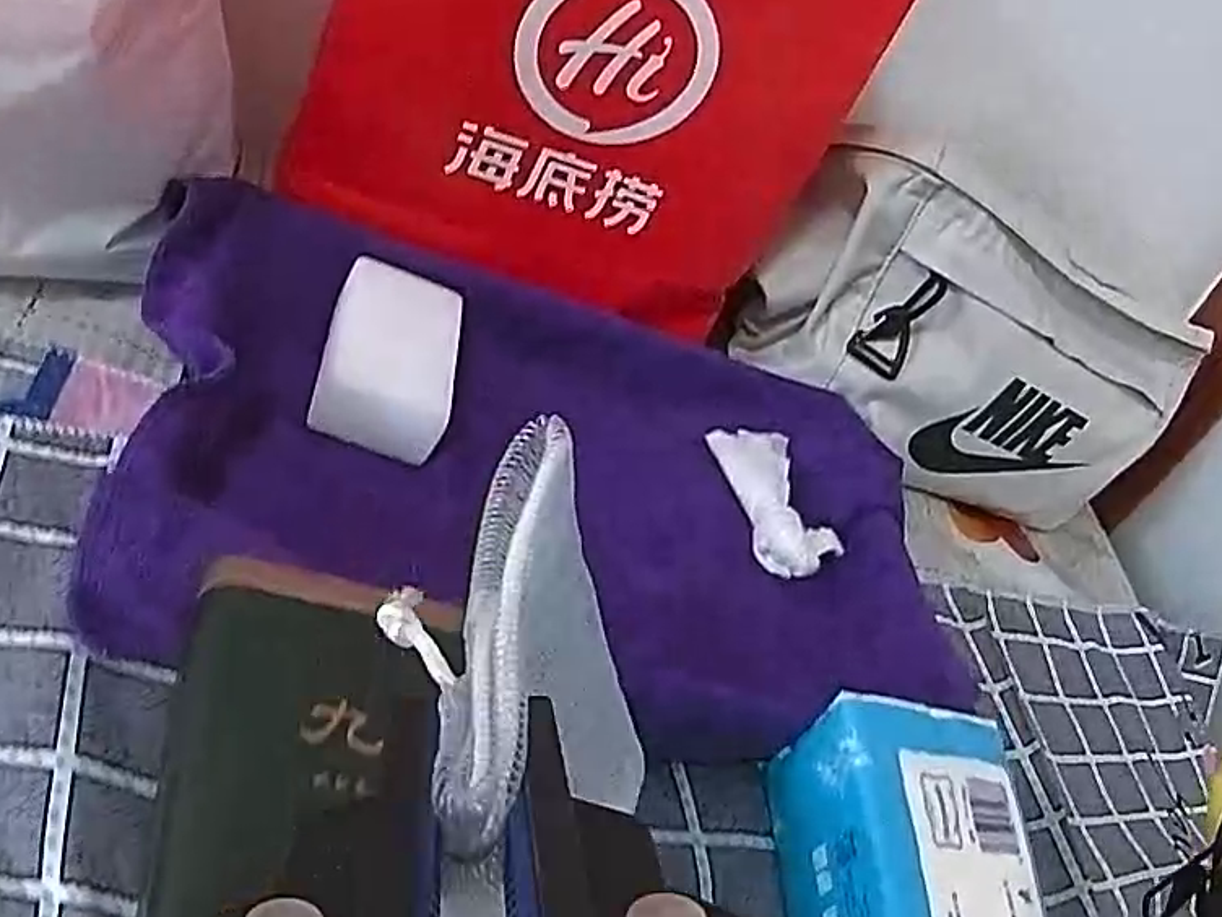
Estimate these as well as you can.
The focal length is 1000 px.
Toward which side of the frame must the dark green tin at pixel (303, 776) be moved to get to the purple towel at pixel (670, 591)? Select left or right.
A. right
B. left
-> A
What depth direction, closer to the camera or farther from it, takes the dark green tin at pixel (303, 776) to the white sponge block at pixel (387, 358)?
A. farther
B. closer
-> A
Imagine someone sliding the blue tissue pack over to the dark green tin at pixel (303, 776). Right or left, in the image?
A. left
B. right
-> A
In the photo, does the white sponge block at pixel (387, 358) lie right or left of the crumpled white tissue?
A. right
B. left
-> B
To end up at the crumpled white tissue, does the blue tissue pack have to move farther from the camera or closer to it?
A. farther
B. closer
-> A
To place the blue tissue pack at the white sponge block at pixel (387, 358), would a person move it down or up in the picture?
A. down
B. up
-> B
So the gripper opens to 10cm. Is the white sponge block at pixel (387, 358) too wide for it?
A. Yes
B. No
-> B
